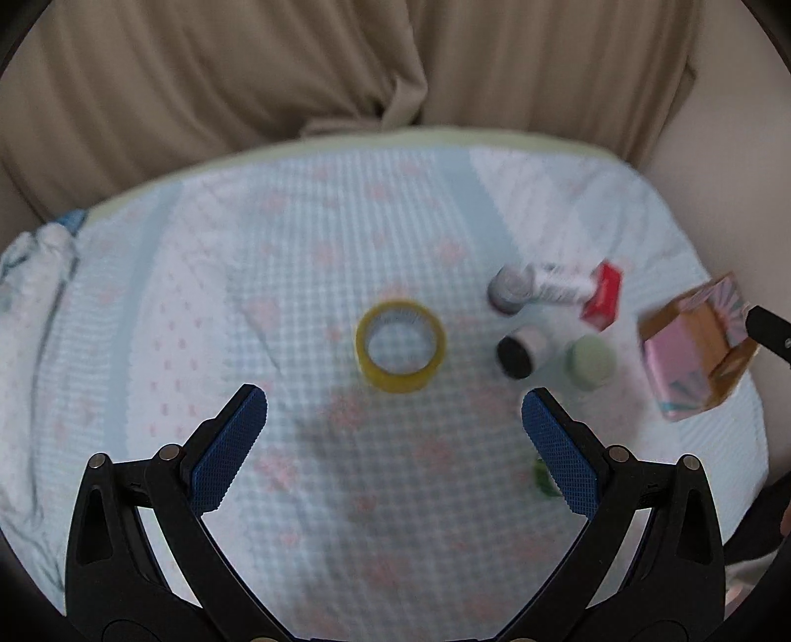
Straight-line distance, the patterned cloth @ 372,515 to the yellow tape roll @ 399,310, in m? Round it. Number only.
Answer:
0.23
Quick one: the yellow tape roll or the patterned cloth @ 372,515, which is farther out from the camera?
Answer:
yellow tape roll
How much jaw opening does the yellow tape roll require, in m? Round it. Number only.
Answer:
0.10
